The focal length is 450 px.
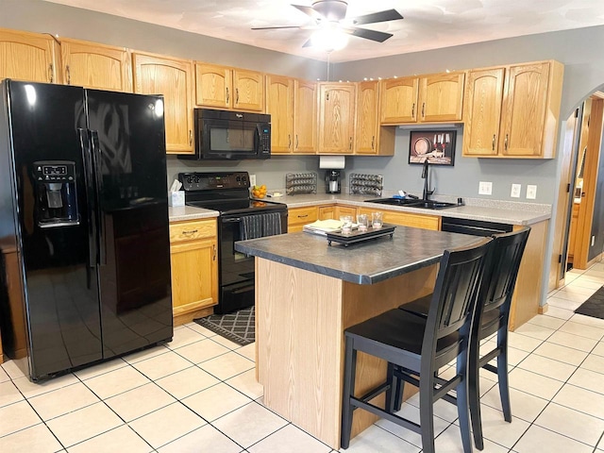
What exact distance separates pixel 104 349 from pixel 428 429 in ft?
6.84

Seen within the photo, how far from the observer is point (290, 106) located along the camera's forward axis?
457cm

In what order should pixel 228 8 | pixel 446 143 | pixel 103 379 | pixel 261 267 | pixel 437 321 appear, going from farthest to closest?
1. pixel 446 143
2. pixel 228 8
3. pixel 103 379
4. pixel 261 267
5. pixel 437 321

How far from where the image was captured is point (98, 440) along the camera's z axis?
2178mm

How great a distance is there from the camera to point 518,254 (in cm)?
217

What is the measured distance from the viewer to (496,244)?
1.97 meters

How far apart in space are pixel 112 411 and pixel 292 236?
135cm

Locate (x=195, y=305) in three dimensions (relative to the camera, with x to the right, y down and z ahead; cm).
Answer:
(-86, 64, 362)

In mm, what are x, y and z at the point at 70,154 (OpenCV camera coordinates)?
(-1344, -419, 2604)

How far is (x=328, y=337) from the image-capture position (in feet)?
6.81

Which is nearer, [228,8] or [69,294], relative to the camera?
[69,294]

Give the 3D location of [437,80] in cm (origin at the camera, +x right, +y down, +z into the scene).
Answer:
(125, -135, 414)

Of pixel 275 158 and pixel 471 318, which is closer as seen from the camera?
pixel 471 318

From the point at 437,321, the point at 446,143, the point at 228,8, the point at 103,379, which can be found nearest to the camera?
the point at 437,321

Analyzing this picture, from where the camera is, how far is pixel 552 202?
12.7 ft

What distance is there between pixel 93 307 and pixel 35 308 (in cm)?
32

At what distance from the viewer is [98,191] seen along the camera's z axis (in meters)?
2.73

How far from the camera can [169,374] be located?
2.84 metres

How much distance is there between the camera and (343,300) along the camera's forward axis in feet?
6.59

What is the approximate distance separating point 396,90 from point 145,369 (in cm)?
340

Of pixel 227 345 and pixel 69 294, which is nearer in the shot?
pixel 69 294

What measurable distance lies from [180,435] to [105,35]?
3016mm

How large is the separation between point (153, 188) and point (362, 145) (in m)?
2.56
